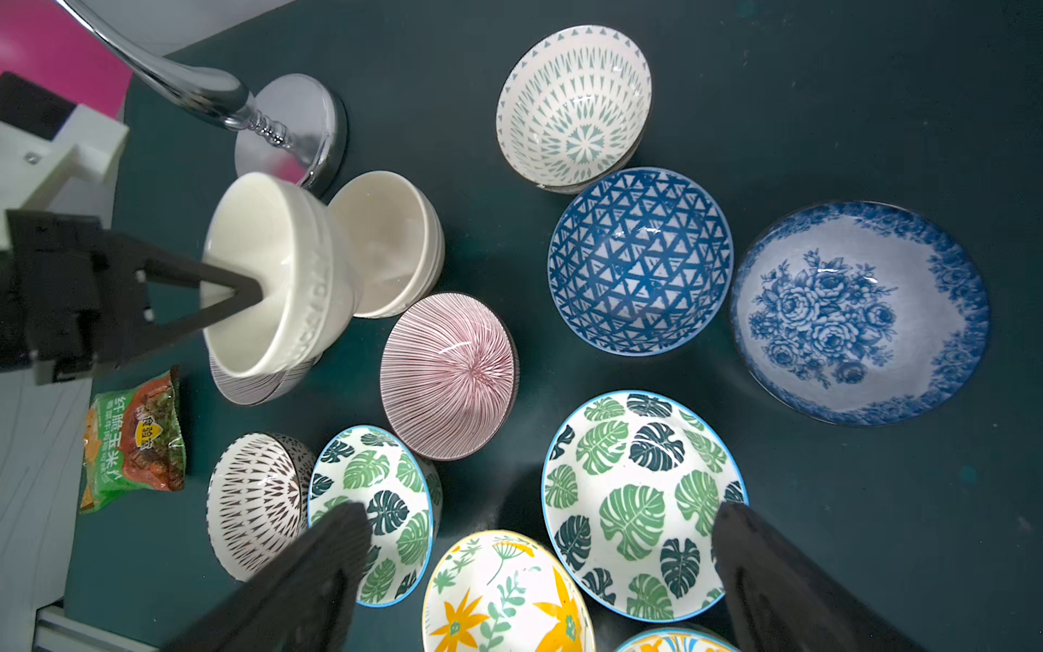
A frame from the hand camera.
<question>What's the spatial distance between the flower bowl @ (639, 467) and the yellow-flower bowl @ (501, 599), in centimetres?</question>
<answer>14.8</answer>
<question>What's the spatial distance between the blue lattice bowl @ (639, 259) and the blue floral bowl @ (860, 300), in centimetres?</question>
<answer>14.4</answer>
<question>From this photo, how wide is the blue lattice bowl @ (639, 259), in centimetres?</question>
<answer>11.7</answer>
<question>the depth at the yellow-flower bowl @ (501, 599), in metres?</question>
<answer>0.290</answer>
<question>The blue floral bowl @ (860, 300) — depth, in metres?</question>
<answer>0.243</answer>
